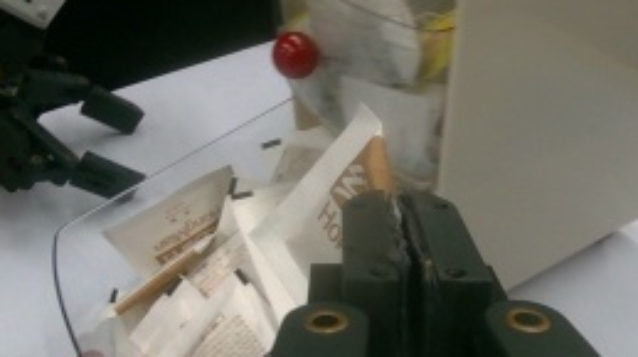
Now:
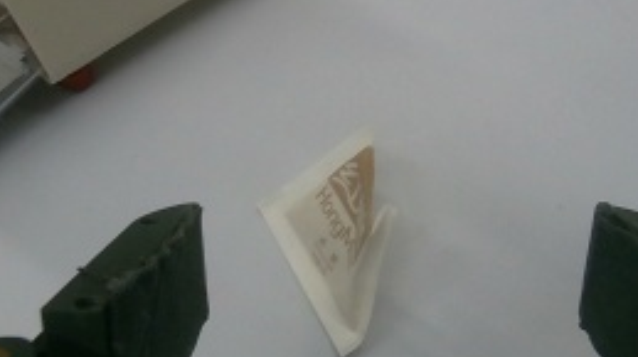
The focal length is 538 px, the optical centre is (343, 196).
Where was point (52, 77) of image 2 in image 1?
hidden
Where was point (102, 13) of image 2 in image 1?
hidden
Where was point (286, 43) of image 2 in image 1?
[630, 341]
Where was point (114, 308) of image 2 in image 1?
on the gripper
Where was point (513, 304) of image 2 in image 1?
out of view
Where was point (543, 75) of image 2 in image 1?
out of view
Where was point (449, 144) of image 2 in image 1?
out of view
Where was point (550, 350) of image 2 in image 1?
out of view
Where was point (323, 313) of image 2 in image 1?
out of view
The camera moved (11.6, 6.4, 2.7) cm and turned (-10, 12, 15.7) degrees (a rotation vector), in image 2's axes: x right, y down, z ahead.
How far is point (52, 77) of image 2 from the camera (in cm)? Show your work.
Match in image 1: hidden, so can't triangulate
Depth ~ 22.2 cm
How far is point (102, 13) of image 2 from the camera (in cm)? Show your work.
Match in image 1: hidden, so can't triangulate
Depth ~ 22.5 cm
